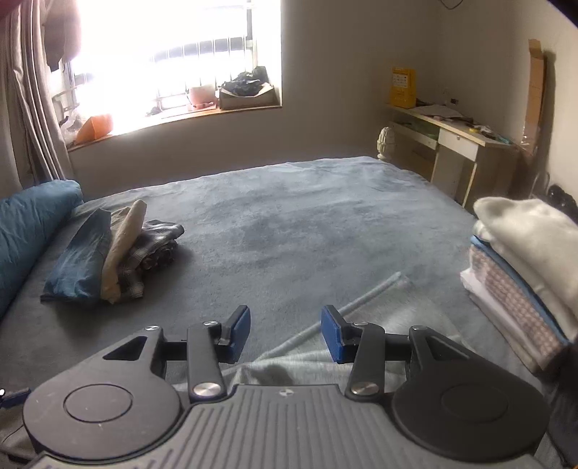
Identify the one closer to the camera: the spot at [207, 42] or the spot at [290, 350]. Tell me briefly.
The spot at [290, 350] is nearer.
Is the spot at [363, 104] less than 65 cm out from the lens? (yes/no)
no
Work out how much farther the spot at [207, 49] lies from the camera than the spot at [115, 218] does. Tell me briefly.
By about 107.9 cm.
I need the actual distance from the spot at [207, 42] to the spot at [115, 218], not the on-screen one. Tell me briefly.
Around 188.2 cm, point to point.
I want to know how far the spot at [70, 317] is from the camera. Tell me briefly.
The depth is 43.4 cm.
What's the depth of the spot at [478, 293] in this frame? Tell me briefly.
Maybe 42.4 cm.
